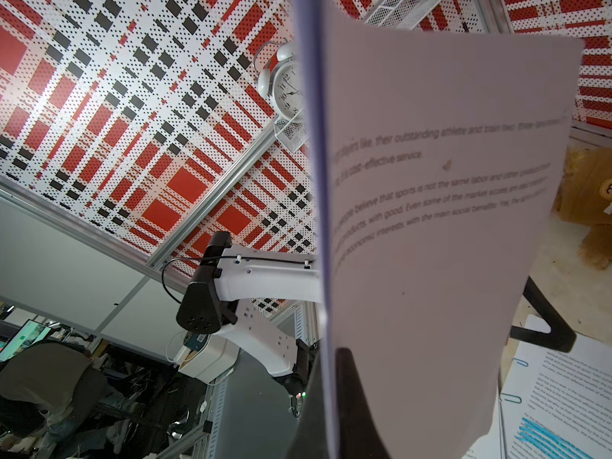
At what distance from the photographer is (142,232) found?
0.748 meters

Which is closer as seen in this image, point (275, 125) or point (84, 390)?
point (275, 125)

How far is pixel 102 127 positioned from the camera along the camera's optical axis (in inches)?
23.71

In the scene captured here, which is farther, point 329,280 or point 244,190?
point 244,190

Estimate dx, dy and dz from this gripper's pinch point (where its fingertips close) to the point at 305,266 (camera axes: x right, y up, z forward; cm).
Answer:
(-1.0, 0.2, 26.2)

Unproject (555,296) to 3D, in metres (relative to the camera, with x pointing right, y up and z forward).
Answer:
(0.409, -0.102, 0.382)

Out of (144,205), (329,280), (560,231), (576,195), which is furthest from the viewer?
(144,205)

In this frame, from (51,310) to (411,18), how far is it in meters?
1.248

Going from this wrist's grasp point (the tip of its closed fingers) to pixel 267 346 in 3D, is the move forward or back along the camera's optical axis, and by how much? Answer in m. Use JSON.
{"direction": "forward", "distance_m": 0.378}

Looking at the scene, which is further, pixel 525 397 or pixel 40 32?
pixel 40 32

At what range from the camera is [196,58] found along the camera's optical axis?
545mm

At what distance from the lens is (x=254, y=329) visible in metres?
0.456

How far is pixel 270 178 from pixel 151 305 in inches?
23.32

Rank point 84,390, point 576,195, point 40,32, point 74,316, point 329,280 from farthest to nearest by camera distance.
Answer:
point 84,390
point 74,316
point 40,32
point 576,195
point 329,280

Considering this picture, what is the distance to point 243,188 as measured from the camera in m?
0.700

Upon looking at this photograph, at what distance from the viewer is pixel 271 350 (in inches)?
18.90

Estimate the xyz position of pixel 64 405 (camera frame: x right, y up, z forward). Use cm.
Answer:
(-157.4, -107.6, 187.8)

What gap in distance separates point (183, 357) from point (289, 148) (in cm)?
81.3

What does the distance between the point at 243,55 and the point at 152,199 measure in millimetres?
404

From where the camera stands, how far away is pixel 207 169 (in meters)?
0.668

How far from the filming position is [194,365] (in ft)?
3.086

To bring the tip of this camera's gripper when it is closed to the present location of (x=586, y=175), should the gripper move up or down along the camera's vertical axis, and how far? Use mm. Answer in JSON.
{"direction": "up", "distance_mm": 129}

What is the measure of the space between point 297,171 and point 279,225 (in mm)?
162

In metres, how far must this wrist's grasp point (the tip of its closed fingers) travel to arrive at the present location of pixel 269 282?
0.264

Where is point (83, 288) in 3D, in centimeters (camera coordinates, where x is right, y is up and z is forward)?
(-66.8, -16.6, 85.4)

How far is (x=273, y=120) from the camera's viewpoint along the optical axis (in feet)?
1.941

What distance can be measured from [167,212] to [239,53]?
0.415m
